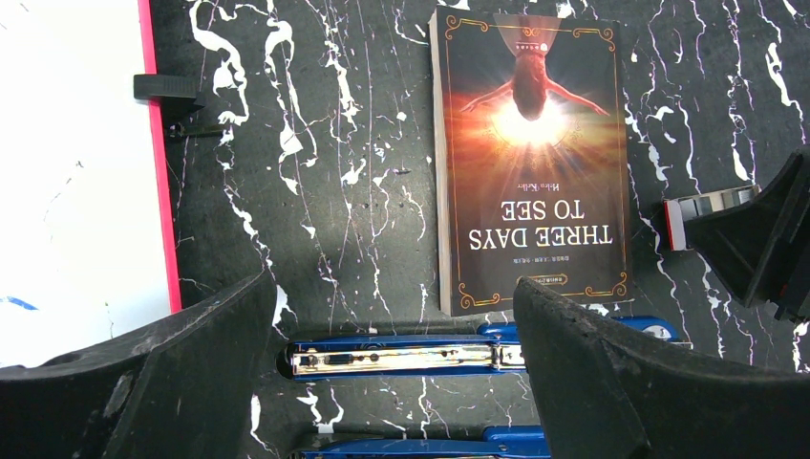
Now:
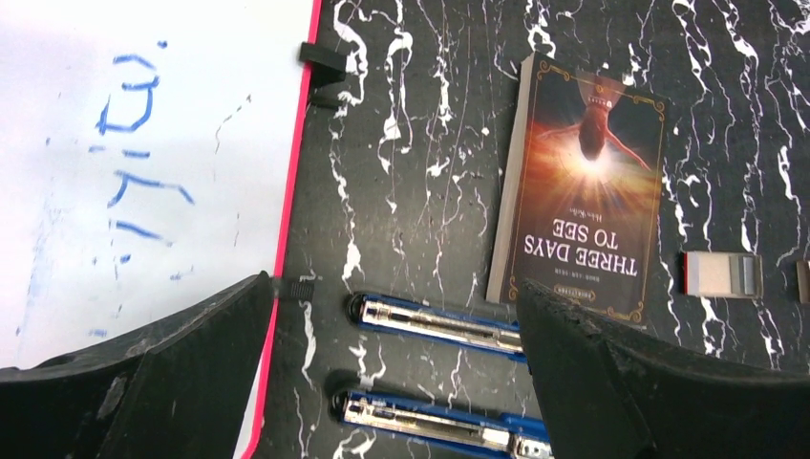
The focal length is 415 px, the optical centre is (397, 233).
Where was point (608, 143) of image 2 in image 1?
[552, 95]
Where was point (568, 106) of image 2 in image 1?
[493, 63]
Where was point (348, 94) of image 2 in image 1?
[229, 113]
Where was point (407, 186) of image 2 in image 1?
[322, 204]
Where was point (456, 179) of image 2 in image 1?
[378, 181]
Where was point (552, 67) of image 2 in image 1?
[463, 20]
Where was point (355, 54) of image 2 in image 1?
[227, 63]
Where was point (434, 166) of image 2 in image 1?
[349, 173]
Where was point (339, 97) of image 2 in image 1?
[220, 119]
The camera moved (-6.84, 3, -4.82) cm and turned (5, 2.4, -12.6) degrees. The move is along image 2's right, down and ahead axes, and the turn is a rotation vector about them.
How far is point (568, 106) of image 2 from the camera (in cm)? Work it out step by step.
Same point in image 1: (493, 63)
Lens distortion: small
Without the rotation = (493, 63) rotated by (-5, -2.4, 12.6) degrees = (502, 127)
Parallax in x = 502 - 568 = -66 px
Pixels from centre = 502 - 397 = 105 px
Depth = (focal length × move right - pixels from centre × move ahead) / parallax = (415 × (-6.84) - 105 × (-4.82)) / (-66) = (-2838.6 - (-506.1)) / (-66) = -2332.5 / (-66) = 35.3 cm
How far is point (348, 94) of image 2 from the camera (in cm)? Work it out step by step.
Same point in image 1: (229, 113)
Lens distortion: small
Without the rotation = (229, 113) rotated by (-5, -2.4, 12.6) degrees = (239, 114)
Parallax in x = 239 - 348 = -109 px
Pixels from centre = 239 - 397 = -158 px
Depth = (focal length × move right - pixels from centre × move ahead) / parallax = (415 × (-6.84) - (-158) × (-4.82)) / (-109) = (-2838.6 - 761.56) / (-109) = -3600.16 / (-109) = 33.0 cm
